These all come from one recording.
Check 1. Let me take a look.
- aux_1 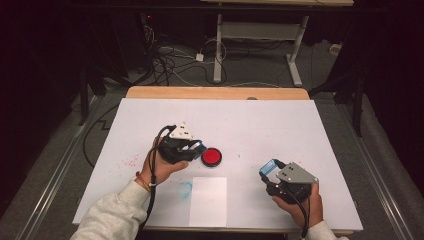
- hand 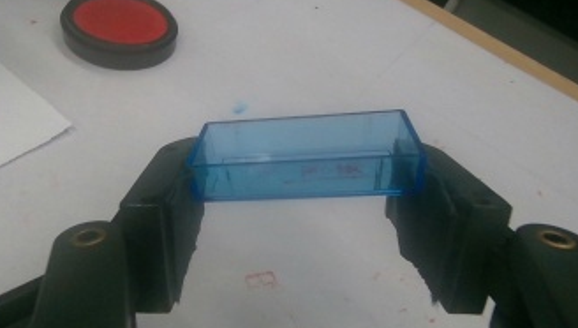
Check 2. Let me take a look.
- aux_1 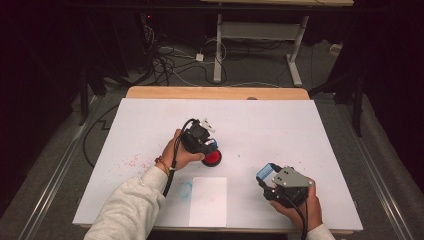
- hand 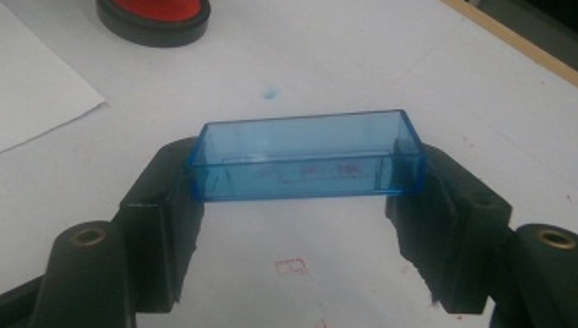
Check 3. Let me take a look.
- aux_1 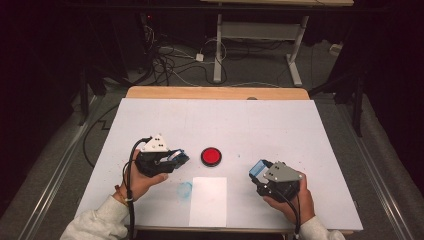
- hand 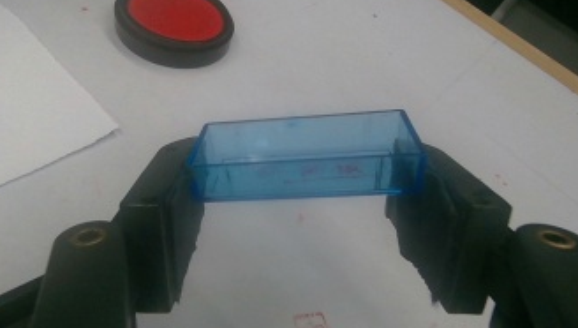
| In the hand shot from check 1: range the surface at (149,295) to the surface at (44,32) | 22.2 cm |
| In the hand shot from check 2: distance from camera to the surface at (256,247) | 16.4 cm |
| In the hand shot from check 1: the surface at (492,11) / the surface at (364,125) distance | 162.8 cm |
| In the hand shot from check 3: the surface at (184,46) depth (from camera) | 20.2 cm |
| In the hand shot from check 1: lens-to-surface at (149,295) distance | 6.7 cm |
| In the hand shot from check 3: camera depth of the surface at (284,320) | 14.8 cm |
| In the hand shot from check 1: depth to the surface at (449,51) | 35.9 cm |
